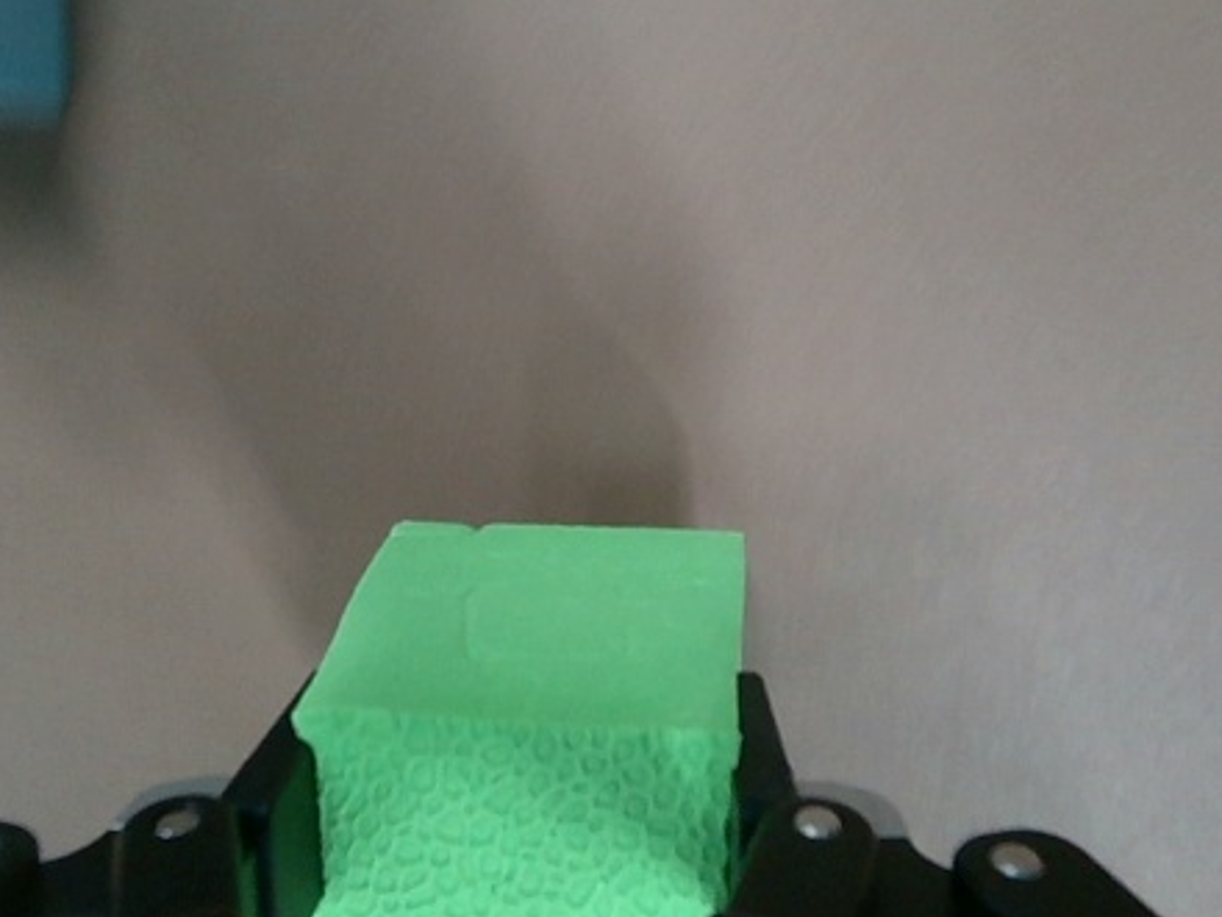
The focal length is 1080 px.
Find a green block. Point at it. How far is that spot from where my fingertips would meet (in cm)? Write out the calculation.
Where the fingertips would meet: at (532, 766), depth: about 16.4 cm
Green block: at (520, 721), depth: about 13.8 cm
Forward = object depth - fingertip depth = 13.8 - 16.4 = -2.6 cm
Right of the fingertips: about 0.0 cm
Down from the fingertips: about -1.6 cm
Distance = sqrt(forward^2 + right^2 + down^2) = sqrt((-2.6)^2 + 0.0^2 + (-1.6)^2) = 3.1 cm
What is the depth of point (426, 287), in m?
0.204
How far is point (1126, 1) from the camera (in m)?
0.185
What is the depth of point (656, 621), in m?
0.159
